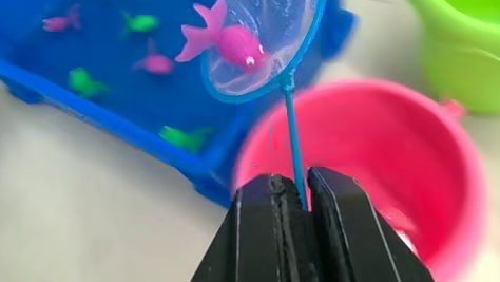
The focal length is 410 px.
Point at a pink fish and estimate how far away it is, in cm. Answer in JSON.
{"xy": [57, 23], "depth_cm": 40.5}
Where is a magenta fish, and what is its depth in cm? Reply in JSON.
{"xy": [158, 64], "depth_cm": 35.0}
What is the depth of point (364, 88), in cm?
21.3
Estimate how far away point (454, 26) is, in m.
0.216
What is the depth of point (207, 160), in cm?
22.1
